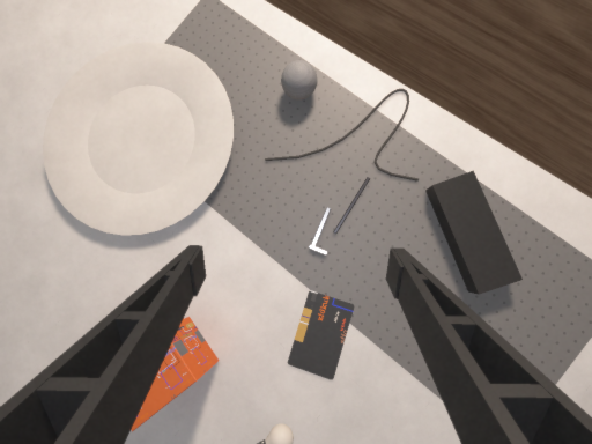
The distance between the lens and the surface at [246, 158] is 39.1 cm.
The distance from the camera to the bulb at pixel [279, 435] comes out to 32.7 cm.
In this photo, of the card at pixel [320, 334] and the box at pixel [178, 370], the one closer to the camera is the box.
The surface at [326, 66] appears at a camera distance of 39.6 cm.
